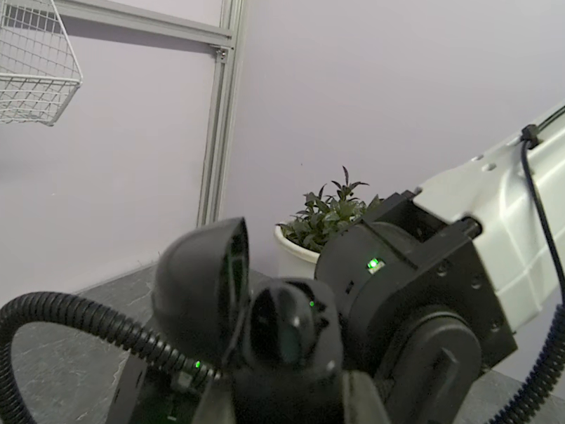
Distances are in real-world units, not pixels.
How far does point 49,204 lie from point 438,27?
0.633m

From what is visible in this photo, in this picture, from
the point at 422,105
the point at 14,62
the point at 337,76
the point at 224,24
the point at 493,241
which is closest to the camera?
the point at 493,241

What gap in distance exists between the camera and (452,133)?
0.739 m

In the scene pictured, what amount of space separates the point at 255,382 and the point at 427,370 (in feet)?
0.403

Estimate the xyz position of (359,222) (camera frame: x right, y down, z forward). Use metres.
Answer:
(0.040, 0.004, 0.248)

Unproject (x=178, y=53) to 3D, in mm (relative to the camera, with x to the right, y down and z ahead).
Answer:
(-182, -262, 802)

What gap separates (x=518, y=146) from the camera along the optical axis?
0.230 metres

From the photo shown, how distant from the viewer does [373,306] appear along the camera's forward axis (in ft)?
0.635

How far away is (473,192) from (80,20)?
0.596 meters

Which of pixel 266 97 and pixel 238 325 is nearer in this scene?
pixel 238 325

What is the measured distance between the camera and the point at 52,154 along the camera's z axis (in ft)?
2.130

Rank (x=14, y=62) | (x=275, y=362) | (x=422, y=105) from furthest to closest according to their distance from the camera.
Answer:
(x=422, y=105), (x=14, y=62), (x=275, y=362)

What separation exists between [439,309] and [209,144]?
790mm

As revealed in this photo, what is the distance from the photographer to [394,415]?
189 mm

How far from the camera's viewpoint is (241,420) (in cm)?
8.5

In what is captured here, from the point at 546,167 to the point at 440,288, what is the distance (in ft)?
0.247

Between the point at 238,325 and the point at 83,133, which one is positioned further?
the point at 83,133

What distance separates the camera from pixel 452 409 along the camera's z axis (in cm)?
19.6

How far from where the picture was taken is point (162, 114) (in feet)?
2.660

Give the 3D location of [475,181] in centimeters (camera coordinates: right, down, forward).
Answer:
(9.1, -1.4, 22.4)

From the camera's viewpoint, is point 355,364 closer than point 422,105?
Yes

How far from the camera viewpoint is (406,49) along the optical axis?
0.749 meters

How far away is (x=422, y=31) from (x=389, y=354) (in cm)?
65.4
